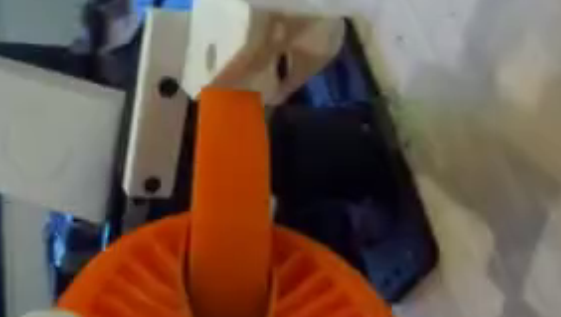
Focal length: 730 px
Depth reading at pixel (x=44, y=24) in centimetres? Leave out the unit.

316.0

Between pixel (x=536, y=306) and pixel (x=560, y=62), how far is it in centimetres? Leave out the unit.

11.4

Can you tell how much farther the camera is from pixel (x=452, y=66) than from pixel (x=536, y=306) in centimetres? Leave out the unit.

6.6

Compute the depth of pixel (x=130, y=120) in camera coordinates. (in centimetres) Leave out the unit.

28.0

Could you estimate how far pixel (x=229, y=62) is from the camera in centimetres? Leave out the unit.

23.0

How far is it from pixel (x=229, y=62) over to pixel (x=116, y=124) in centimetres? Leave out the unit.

8.5

